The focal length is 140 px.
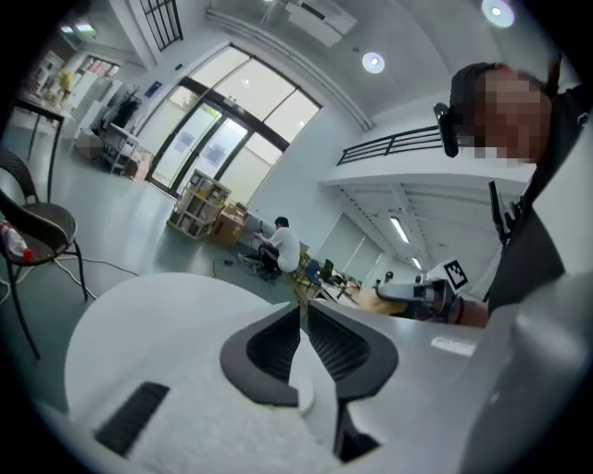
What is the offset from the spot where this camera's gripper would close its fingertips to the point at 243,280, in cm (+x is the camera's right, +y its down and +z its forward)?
(-76.6, 54.5, 158.2)

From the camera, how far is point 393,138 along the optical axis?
7.785 ft

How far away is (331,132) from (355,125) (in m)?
1.073

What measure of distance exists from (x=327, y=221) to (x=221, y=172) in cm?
314.2

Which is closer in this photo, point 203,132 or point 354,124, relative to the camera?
point 203,132

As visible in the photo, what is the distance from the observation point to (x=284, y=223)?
7.416 feet

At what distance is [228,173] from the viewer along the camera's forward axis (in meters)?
3.045

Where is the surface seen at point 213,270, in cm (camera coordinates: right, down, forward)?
(-103.3, 42.2, 146.1)

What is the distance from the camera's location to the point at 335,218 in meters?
4.216

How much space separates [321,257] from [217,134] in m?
4.500

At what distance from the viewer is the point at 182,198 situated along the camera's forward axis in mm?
1653

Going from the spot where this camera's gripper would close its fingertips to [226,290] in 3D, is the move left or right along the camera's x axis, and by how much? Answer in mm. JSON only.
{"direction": "left", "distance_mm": 216}

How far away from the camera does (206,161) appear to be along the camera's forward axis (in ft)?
9.065

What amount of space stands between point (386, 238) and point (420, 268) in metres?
1.913

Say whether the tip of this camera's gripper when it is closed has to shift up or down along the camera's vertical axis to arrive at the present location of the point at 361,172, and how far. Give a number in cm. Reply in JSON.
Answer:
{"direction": "up", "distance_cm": 127.2}

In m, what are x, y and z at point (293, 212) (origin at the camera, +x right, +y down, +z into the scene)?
(-0.221, -0.587, 3.616)

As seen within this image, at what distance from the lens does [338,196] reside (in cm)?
407.0

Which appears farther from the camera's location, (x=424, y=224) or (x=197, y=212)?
(x=424, y=224)

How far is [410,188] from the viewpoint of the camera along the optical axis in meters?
2.077

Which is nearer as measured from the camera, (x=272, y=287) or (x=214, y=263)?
(x=214, y=263)

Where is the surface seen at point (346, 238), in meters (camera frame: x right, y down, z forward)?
(1.506, 0.118, 4.649)

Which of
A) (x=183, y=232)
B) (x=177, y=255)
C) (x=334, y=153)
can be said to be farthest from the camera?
(x=334, y=153)

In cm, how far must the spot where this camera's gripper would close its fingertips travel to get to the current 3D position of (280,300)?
197.1

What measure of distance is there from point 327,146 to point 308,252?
310.2 centimetres

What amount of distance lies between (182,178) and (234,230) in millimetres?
2064

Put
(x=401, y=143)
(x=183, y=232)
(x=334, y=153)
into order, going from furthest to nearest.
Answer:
(x=334, y=153) > (x=401, y=143) > (x=183, y=232)

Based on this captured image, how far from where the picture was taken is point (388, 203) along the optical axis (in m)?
3.002
